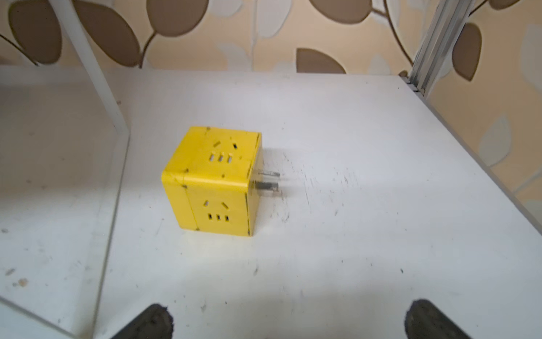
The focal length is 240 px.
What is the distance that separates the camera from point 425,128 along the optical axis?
1.070 feet

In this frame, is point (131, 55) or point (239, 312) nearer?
point (239, 312)

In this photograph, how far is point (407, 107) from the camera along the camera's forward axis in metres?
0.360

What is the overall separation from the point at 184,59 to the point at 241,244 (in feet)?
1.165

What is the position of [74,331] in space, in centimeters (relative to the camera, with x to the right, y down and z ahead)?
(-12.0, 9.3, 15.3)

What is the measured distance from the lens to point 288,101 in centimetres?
35.8

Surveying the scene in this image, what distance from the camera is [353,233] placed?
20.7cm

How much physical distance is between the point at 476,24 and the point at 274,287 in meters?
0.451

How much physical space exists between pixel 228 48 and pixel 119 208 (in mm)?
308

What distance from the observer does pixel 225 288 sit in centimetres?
17.3

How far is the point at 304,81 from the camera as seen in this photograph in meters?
0.400

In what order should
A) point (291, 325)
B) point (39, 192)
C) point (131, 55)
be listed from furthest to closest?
point (131, 55) → point (39, 192) → point (291, 325)

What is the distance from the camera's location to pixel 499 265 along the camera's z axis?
0.189m

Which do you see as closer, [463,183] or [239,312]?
[239,312]

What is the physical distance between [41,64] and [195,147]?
17.48 inches

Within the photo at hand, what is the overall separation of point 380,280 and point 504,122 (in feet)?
0.961

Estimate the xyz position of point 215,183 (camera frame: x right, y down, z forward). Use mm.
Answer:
(-36, 9, 161)

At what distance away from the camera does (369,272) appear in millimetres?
183

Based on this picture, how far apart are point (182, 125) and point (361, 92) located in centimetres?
26.9

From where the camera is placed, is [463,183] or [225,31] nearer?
[463,183]

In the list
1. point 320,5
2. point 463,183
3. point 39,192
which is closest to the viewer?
point 39,192

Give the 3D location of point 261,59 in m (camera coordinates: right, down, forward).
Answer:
(-0.014, -0.178, 0.434)

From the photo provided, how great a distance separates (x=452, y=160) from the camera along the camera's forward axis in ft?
0.929
